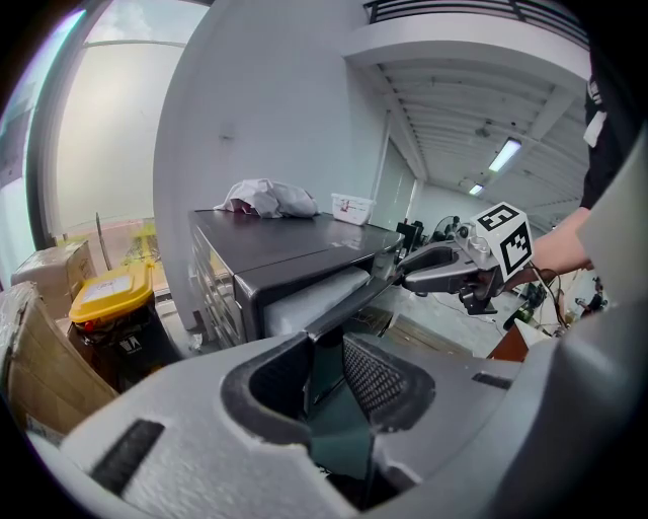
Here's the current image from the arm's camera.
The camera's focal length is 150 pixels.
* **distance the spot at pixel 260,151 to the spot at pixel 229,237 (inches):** 36
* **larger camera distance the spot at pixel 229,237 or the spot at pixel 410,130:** spot at pixel 410,130
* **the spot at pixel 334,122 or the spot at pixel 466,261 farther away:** spot at pixel 334,122
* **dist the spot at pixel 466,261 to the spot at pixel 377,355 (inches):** 8
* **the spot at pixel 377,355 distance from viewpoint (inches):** 3
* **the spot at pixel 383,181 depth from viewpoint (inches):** 100
